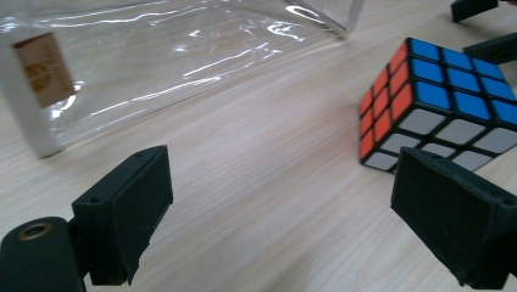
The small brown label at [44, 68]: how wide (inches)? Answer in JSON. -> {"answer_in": 0.6}
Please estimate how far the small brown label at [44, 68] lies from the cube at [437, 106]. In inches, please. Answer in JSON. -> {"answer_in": 7.0}
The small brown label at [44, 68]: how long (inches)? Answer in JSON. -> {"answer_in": 1.2}
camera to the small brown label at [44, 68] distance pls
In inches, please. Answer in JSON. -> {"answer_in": 4.5}
